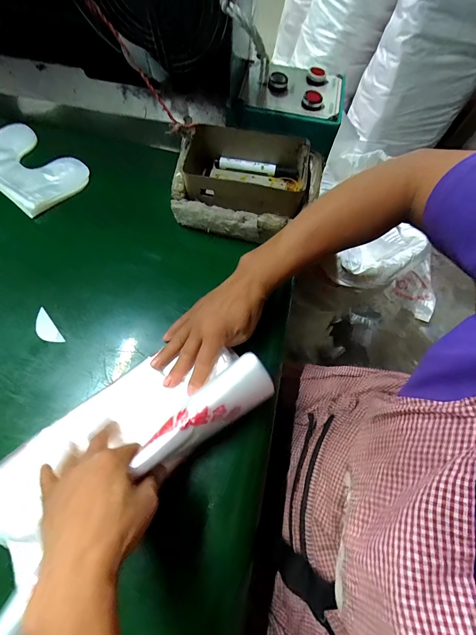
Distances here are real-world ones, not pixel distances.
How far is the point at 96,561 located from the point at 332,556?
23.9cm

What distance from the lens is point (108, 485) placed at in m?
0.239

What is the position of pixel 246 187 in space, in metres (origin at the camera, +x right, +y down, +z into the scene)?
(0.012, -0.173, 0.414)

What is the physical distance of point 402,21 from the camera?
102.7 centimetres

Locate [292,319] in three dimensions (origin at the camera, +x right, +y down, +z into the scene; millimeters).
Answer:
(169, 6, 974)

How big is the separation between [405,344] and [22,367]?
1144mm

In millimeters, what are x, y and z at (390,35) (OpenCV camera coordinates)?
(529, -975, 1080)

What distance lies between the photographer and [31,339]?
0.395 metres

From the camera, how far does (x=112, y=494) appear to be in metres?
0.235

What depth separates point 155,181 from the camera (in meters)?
0.563

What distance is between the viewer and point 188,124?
45.5cm

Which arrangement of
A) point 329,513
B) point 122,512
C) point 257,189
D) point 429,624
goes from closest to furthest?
point 429,624 → point 122,512 → point 329,513 → point 257,189

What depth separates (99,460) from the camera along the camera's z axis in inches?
10.06

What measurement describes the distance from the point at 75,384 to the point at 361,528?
0.333 meters

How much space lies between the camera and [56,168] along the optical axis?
49.8cm

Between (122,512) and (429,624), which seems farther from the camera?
(122,512)

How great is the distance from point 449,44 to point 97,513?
1490 millimetres

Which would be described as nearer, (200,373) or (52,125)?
(200,373)

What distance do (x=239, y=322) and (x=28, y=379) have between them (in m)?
0.265

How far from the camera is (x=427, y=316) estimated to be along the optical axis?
1154 millimetres

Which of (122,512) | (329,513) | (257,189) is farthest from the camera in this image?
(257,189)

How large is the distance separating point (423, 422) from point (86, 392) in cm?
35.1

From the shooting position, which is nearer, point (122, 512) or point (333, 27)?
point (122, 512)
